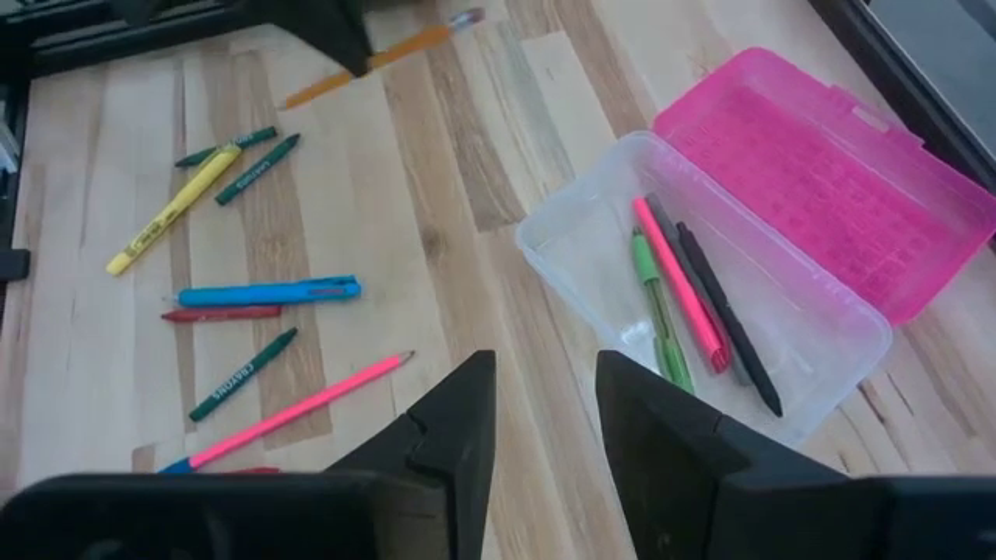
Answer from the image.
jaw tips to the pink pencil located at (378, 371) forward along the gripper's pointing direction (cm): 20.6
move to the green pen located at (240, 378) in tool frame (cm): left 18.8, then down 12.7, then forward 20.5
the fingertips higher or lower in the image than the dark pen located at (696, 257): lower
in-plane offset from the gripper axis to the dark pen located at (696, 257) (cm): right 12.8, then down 5.1
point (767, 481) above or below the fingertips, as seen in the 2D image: below
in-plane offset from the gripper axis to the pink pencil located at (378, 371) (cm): left 9.2, then down 12.1
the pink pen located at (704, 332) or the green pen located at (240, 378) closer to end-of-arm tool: pink pen
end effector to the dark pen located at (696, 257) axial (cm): 24.4
